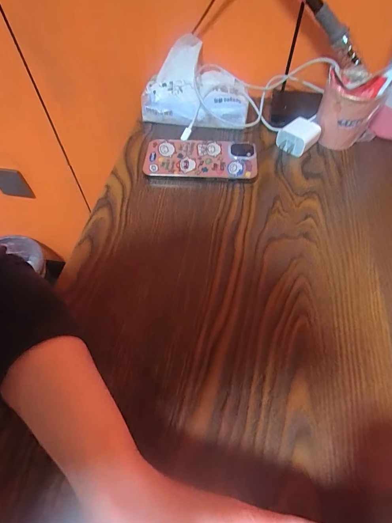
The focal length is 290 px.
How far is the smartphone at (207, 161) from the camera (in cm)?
38.5
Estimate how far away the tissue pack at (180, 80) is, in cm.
42.2
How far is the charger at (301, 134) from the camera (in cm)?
39.5
